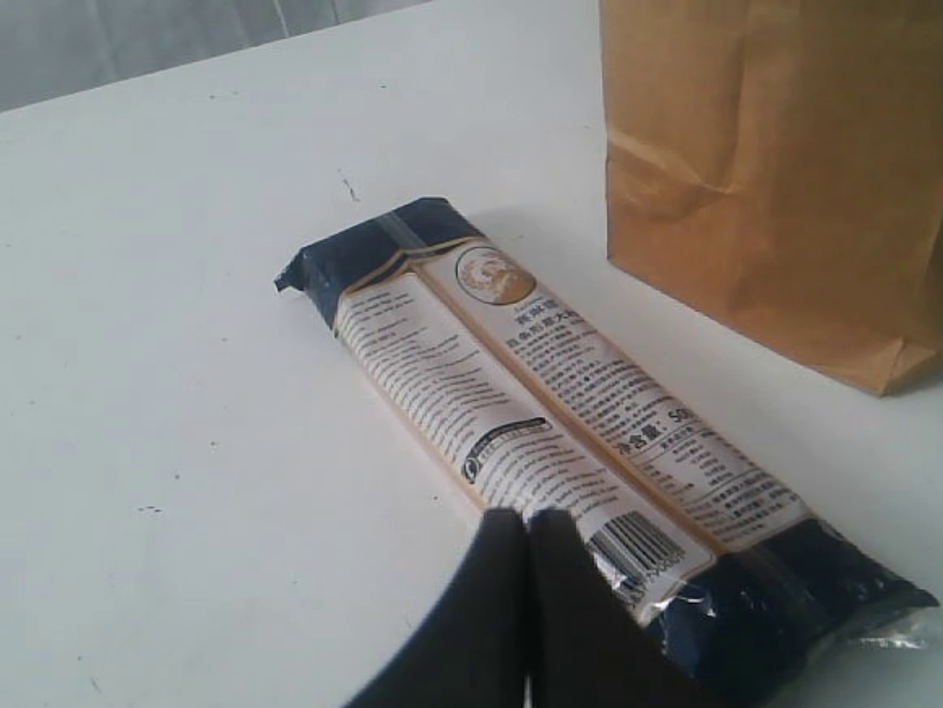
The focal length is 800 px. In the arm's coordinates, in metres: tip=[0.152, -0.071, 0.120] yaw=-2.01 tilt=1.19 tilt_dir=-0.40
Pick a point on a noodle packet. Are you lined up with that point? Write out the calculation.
Noodle packet: pixel (568, 423)
Spot straight below the gripper: below the image
Gap right in the image ≈ 0.007 m
Gap up in the image ≈ 0.118 m
Image right, in the arm's axes = (cos(yaw), sin(yaw)) = (cos(-2.01), sin(-2.01)) = (-0.425, -0.905)
Image up, in the arm's axes = (-sin(yaw), cos(yaw)) = (0.905, -0.425)
Move = gap right * image right + gap up * image up = 0.007 * (-0.425, -0.905) + 0.118 * (0.905, -0.425) = (0.104, -0.056) m
New position = tip + move = (0.152, -0.071) + (0.104, -0.056) = (0.256, -0.127) m
Distance to move = sqrt(0.104^2 + (-0.056)^2) = 0.118 m
Lined up (within 0.02 m)? 0.118 >= 0.02, so no
